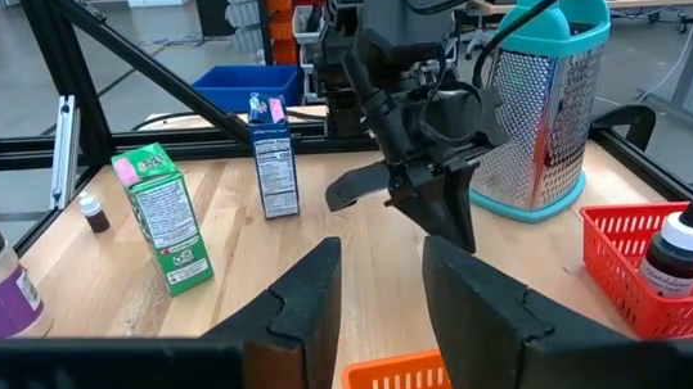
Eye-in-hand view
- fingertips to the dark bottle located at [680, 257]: right: 9.0 inches, then down: 3.8 inches, then forward: 6.2 inches
